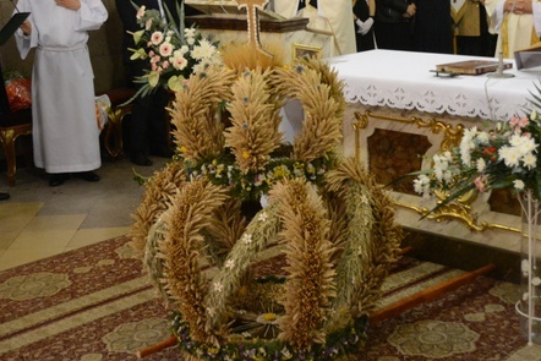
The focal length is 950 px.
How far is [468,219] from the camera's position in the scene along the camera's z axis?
4.78 m

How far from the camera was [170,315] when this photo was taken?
3.91 metres

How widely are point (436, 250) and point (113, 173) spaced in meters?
3.28

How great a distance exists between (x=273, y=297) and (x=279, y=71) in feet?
3.41

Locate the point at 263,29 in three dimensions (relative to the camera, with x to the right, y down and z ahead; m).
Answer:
(-0.04, -0.87, 5.44)

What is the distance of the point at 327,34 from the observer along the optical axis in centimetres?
574

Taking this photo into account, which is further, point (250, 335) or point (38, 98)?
point (38, 98)

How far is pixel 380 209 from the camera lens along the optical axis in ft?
12.8

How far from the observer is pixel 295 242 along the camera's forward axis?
11.6 feet

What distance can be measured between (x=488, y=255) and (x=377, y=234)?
1.09 meters

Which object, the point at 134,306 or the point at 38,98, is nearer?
the point at 134,306

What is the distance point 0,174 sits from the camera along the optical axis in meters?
7.59

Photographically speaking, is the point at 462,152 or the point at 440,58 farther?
the point at 440,58

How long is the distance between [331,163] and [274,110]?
0.33 metres

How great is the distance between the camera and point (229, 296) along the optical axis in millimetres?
3627

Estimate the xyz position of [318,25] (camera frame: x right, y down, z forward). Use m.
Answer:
(0.34, -1.11, 6.70)

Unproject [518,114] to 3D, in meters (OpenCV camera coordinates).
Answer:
(1.10, -0.29, 4.15)

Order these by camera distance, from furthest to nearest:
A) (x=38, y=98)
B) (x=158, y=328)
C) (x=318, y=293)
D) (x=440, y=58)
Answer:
(x=38, y=98), (x=440, y=58), (x=158, y=328), (x=318, y=293)

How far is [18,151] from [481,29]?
5.13m

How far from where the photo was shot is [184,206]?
3.64 m

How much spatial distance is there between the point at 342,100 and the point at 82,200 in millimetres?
3385

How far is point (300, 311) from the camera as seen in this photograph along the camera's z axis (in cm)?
357

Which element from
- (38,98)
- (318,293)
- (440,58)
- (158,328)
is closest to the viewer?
(318,293)
